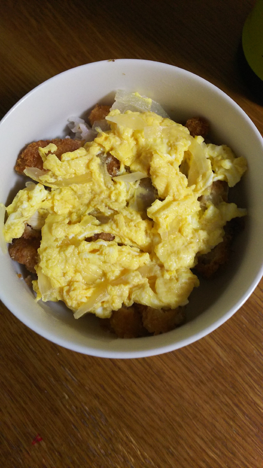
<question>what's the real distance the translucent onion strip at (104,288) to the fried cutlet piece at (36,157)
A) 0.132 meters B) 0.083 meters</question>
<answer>B) 0.083 meters</answer>
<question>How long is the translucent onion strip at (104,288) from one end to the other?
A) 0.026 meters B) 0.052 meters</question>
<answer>B) 0.052 meters</answer>
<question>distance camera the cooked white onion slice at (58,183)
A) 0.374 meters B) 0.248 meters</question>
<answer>B) 0.248 meters</answer>
